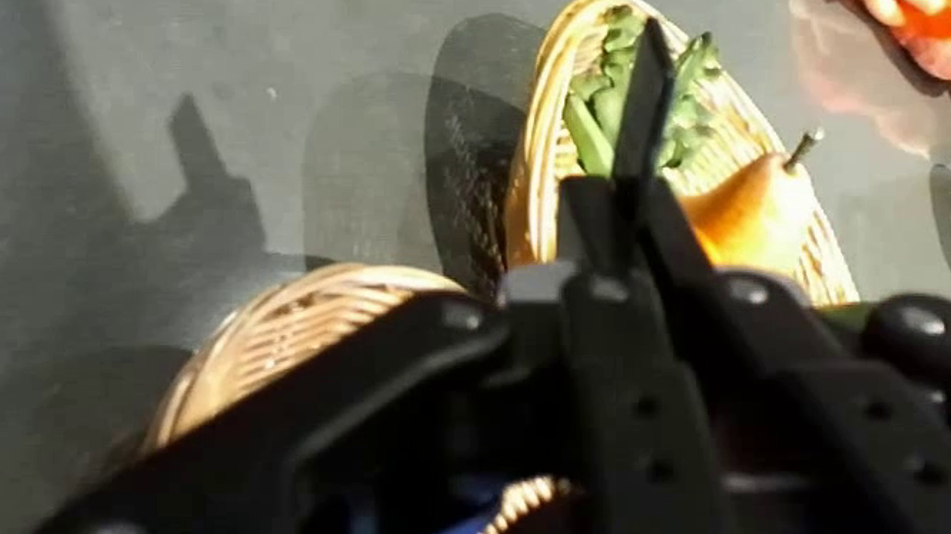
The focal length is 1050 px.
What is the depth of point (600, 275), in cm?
13.1
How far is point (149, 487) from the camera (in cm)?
9.2
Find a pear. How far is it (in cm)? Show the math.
Position in the image: (754, 212)
Edges: (749, 164), (798, 258)
Size in the image = sqrt((798 - 749)^2 + (258 - 164)^2) = 106 px
Actual size ≈ 3.5 cm
Distance from the camera = focal length * actual size / size in the image = 1050 * 3.5 / 106 = 34.7 cm
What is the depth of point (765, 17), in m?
0.602
